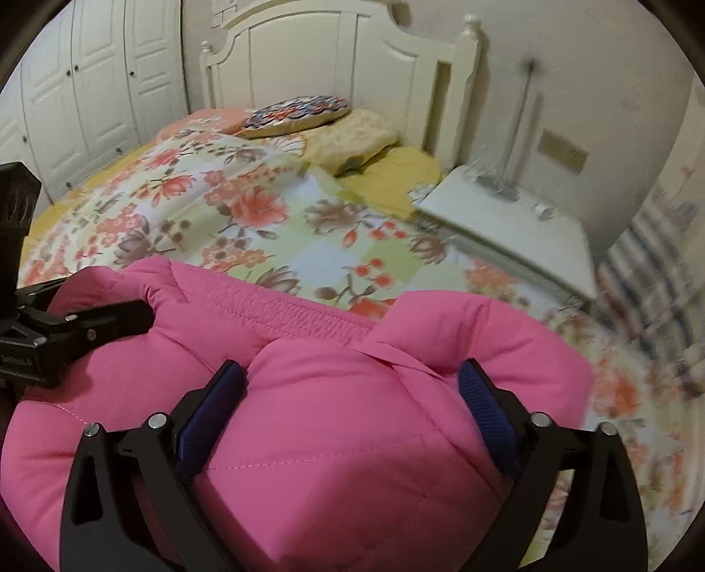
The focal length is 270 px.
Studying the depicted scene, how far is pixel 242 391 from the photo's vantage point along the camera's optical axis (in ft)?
0.329

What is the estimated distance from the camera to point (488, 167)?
2.559ft

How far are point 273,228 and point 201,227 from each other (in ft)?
0.317

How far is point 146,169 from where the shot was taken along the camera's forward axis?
32.2 cm

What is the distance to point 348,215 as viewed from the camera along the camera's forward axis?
33.6 centimetres

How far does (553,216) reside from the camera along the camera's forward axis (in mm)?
665

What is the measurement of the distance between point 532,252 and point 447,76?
605 mm

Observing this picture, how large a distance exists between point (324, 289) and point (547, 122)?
0.862 meters

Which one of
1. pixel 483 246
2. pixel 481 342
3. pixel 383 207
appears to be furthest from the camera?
pixel 383 207

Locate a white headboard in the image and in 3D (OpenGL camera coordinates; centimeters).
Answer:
(335, 66), at (-7.2, 86.7, -78.0)

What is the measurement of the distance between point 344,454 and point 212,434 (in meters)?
0.045

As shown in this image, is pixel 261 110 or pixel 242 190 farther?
pixel 261 110

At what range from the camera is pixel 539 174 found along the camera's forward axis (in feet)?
2.240

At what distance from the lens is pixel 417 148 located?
2.798 ft

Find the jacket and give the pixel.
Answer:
(344,431)

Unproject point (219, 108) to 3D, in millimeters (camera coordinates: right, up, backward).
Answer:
(-801, 1094, -1208)

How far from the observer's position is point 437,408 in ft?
0.308

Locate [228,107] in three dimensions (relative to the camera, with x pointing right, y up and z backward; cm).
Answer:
(-74.4, 109.4, -121.5)

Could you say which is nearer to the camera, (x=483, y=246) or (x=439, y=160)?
(x=483, y=246)
